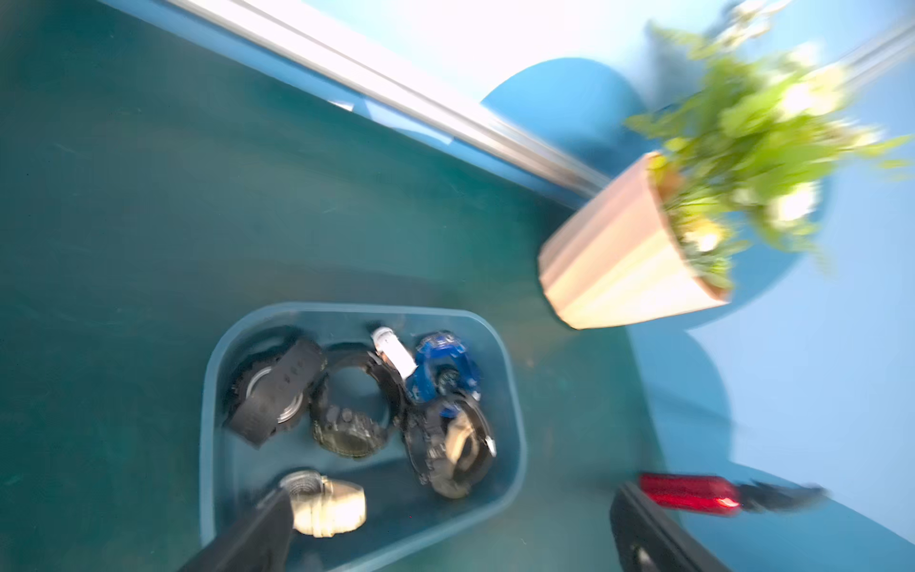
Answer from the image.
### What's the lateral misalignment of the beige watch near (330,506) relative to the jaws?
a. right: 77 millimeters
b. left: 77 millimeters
b. left: 77 millimeters

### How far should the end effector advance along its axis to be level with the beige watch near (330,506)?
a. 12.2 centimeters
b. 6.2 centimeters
b. 6.2 centimeters

